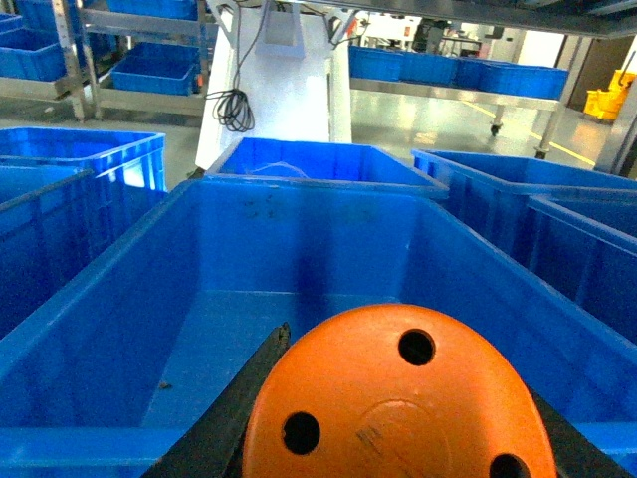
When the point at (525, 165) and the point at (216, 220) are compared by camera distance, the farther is the point at (525, 165).
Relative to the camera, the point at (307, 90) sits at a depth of 126 cm.
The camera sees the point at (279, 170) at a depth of 79 cm.
